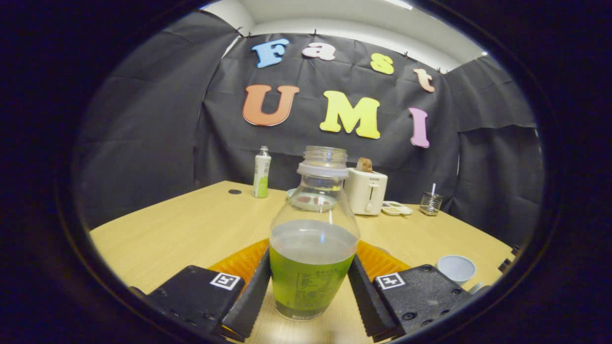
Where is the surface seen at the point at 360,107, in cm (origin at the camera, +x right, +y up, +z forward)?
(30.8, 42.5, 80.1)

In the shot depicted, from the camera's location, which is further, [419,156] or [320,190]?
[419,156]

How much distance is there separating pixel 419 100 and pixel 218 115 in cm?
129.4

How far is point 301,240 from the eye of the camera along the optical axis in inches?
3.55

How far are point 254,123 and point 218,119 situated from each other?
0.218 m

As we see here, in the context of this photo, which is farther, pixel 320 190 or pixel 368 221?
pixel 368 221

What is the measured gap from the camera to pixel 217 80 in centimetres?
72.0

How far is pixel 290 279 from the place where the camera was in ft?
0.291

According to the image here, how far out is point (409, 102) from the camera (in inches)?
30.88

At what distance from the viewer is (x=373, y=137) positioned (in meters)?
0.798

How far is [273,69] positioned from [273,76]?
88mm

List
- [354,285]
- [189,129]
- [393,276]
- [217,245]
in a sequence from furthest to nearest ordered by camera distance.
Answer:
1. [189,129]
2. [217,245]
3. [354,285]
4. [393,276]

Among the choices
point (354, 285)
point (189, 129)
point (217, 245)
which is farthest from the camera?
point (189, 129)

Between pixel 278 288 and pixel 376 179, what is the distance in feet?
1.553

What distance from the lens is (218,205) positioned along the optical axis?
0.412 meters

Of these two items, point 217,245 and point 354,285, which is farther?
point 217,245

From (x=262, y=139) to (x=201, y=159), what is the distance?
0.379m

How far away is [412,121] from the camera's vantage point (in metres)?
0.780

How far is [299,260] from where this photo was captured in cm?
8.5

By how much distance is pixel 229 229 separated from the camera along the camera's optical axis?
28.3cm

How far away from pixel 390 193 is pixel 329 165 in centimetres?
85.5

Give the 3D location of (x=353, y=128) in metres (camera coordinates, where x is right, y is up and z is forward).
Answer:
(0.253, 0.272, 0.802)

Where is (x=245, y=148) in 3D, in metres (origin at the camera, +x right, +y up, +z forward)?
(-0.320, 0.142, 0.782)
